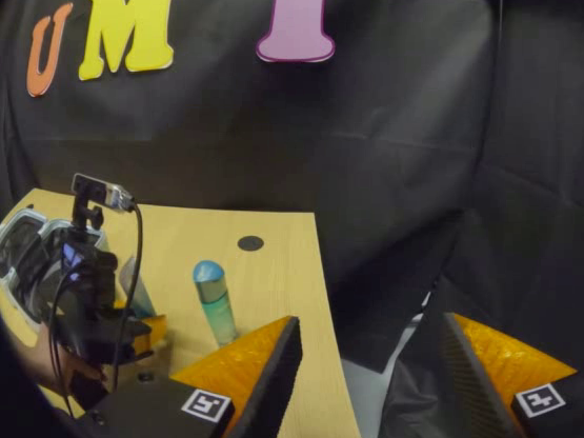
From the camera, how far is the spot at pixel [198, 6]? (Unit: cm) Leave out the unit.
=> 61.7
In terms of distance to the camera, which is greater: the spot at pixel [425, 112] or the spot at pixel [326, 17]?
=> spot at pixel [425, 112]
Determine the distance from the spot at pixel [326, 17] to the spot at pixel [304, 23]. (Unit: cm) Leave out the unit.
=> 5.0
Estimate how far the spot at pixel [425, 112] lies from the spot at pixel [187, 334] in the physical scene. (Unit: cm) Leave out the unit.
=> 70.9
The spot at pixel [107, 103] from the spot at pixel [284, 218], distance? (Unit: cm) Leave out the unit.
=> 55.6
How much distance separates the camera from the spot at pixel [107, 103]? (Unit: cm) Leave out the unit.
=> 72.6
